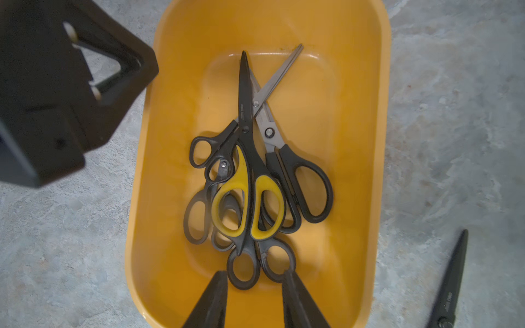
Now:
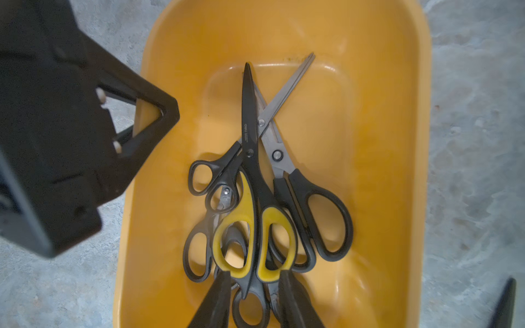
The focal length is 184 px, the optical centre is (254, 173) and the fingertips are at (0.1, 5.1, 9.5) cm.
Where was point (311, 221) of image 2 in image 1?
[298, 190]
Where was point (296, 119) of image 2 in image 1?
[286, 102]
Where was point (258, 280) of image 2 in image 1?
[251, 239]
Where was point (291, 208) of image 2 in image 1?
[281, 178]
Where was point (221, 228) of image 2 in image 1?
[219, 195]
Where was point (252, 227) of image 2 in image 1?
[247, 194]
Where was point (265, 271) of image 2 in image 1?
[258, 231]
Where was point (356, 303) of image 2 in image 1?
[334, 259]
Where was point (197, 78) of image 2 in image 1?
[199, 62]
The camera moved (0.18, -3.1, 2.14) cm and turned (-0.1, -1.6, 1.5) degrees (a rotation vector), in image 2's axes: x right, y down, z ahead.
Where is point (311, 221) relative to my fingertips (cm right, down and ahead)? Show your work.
In image 1: (298, 190)
Lens distortion: small, but non-square pixels can throw off triangulation
Estimated depth ≈ 14.7 cm
Right of the camera ≈ 4.6 cm
Down from the camera ≈ 3.6 cm
Offset = (right, down, depth) - fingertips = (4.6, 3.6, 14.7) - (0.1, 5.1, 9.5) = (4.5, -1.5, 5.2) cm
If I closed now, would that point be between the fingertips? no
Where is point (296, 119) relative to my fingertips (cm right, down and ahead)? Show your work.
In image 1: (286, 102)
Lens distortion: small, but non-square pixels can throw off triangulation
Estimated depth ≈ 16.3 cm
Right of the camera ≈ 3.7 cm
Down from the camera ≈ -4.4 cm
Offset = (right, down, depth) - fingertips = (3.7, -4.4, 16.3) - (0.1, 5.1, 9.5) = (3.6, -9.5, 6.8) cm
If I closed now, would that point be between the fingertips? no
